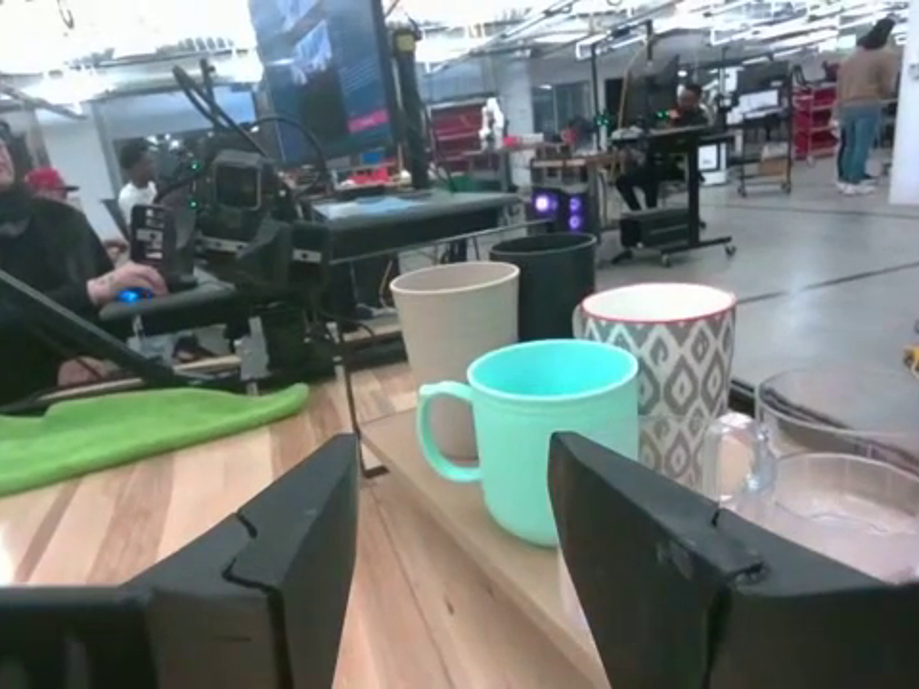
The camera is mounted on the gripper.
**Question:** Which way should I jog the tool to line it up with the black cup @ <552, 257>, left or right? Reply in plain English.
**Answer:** In this image, the black cup @ <552, 257> sits on the gripper's right.

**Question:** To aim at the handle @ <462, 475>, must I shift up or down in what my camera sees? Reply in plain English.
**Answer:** Seen from the hand camera, aiming at the handle @ <462, 475> calls for a shift down.

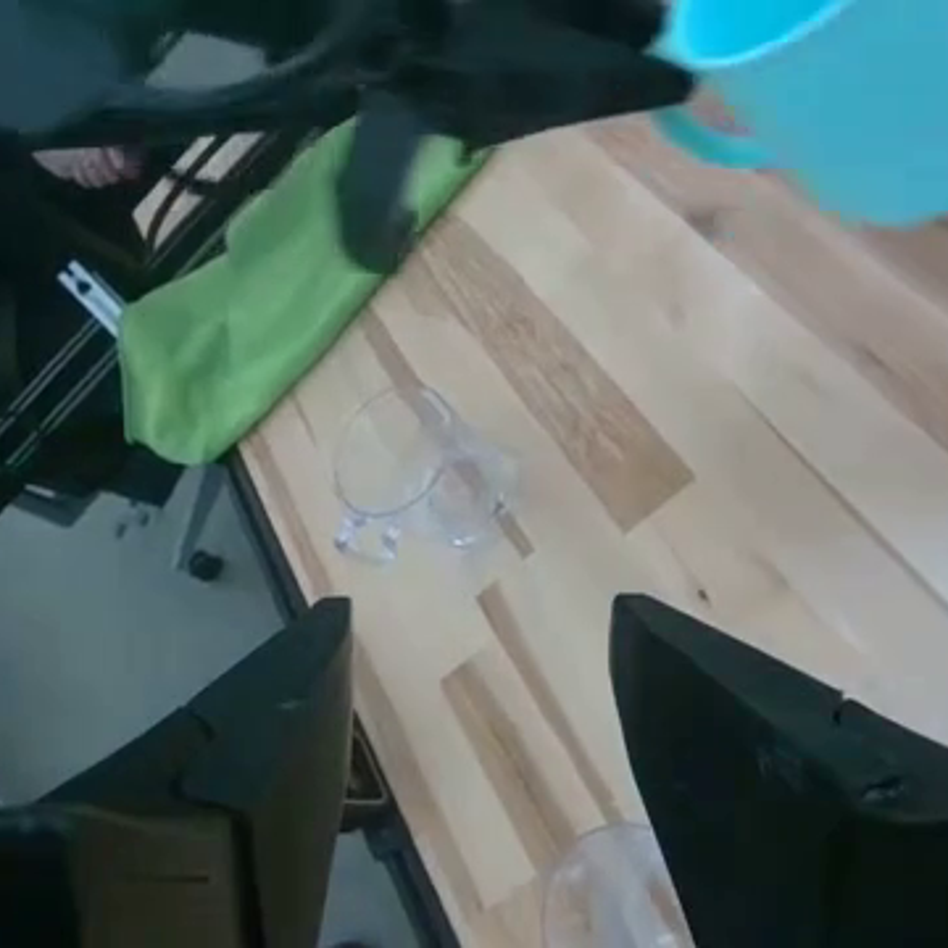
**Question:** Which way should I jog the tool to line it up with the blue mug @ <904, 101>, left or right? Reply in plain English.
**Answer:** In this image, the blue mug @ <904, 101> sits on the gripper's right.

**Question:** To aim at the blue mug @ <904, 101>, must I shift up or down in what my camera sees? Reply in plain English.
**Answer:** Seen from the hand camera, aiming at the blue mug @ <904, 101> calls for a shift up.

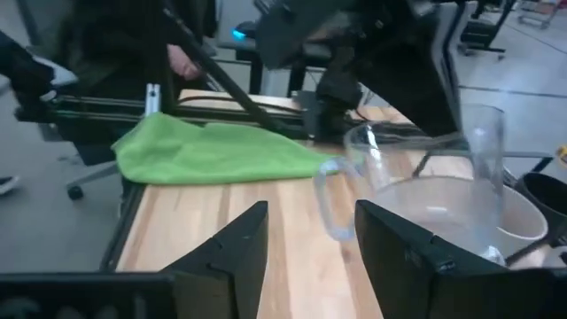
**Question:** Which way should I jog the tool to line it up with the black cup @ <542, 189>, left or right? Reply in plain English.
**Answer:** In this image, the black cup @ <542, 189> sits on the gripper's right.

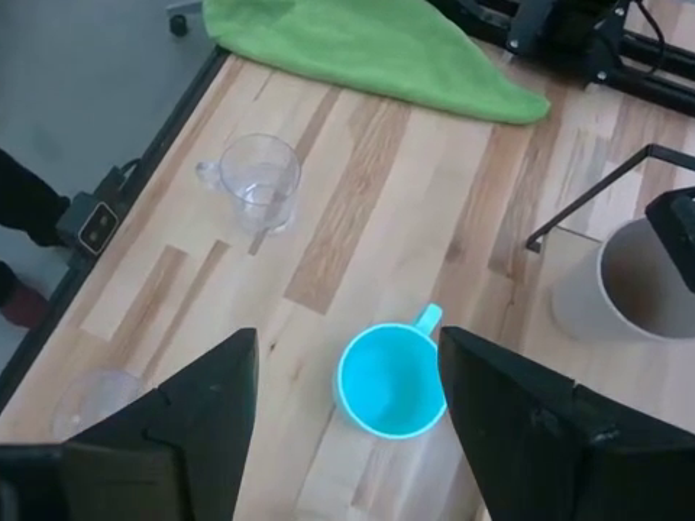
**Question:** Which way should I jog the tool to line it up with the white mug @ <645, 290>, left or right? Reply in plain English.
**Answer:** In this image, the white mug @ <645, 290> sits on the gripper's right.

